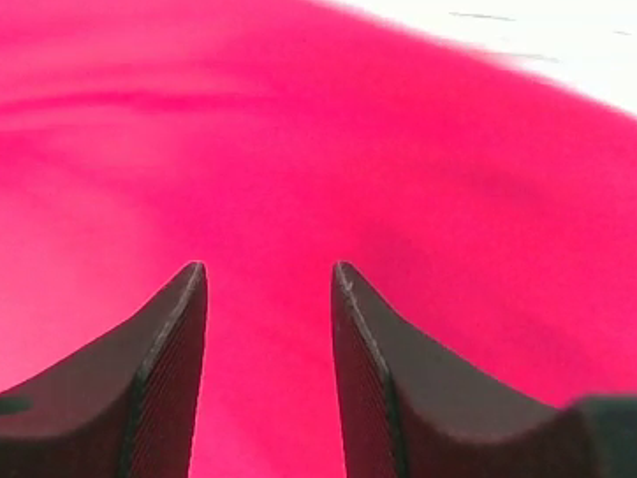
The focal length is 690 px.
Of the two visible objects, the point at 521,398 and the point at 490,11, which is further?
the point at 490,11

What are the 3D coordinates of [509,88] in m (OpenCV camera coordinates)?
(0.051, -0.041, 0.187)

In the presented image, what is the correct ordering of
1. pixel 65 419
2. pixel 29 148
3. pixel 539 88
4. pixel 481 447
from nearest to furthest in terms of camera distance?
pixel 481 447 < pixel 65 419 < pixel 539 88 < pixel 29 148

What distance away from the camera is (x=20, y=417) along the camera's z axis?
0.069m

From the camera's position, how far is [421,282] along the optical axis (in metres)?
0.202

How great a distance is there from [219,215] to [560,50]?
10.8 cm

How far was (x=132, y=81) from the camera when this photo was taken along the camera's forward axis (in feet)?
0.703

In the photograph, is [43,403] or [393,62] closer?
[43,403]

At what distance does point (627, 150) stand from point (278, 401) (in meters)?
0.125

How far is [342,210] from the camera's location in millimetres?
203

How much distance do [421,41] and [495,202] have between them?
0.162 ft

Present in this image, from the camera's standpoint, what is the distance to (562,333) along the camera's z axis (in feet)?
0.636

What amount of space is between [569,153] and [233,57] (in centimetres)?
9.9

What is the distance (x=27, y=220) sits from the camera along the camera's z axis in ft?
0.763

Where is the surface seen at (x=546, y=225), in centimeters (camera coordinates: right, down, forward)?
(6.1, -0.4, 19.0)

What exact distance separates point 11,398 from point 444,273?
0.141m

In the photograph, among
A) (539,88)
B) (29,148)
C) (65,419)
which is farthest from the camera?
(29,148)

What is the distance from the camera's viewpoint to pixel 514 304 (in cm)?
19.6

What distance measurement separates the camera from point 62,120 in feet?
0.730

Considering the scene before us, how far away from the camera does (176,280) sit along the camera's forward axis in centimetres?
13.3

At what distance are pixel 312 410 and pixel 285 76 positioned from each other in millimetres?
103

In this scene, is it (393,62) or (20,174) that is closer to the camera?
(393,62)

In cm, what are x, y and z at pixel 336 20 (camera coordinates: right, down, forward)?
(0.5, -6.3, 19.6)
